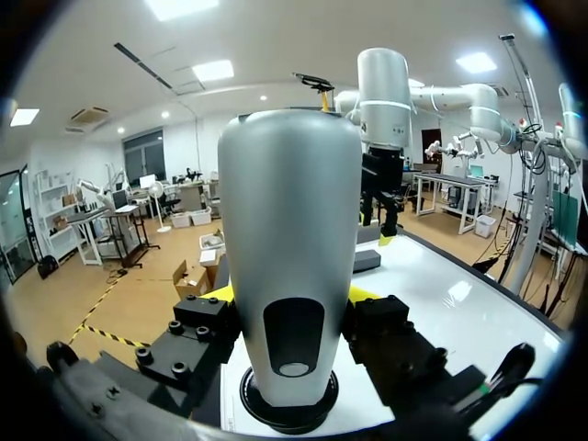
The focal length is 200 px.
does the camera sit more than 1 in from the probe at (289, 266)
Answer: Yep.
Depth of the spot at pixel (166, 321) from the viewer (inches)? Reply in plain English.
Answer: It's about 44.1 in away.
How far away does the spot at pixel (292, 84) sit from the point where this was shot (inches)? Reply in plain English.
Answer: 124.0 in from the camera.
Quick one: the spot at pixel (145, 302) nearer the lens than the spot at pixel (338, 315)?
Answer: Nope.
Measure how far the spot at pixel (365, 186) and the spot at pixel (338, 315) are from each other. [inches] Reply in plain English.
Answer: Roughly 11.8 in in a straight line.
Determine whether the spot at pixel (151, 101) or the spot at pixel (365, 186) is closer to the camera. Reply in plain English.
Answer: It's the spot at pixel (365, 186).
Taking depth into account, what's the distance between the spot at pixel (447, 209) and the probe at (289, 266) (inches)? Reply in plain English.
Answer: Somewhere around 157.1 in.
